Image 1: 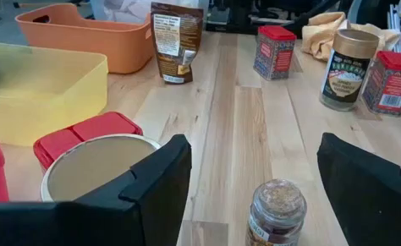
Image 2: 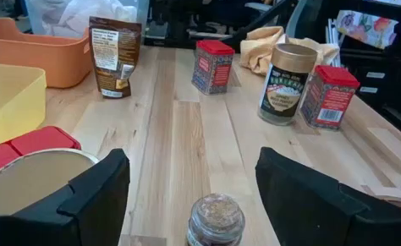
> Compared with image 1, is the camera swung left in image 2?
No
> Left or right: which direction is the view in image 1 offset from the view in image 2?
Left
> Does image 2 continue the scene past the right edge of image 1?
Yes
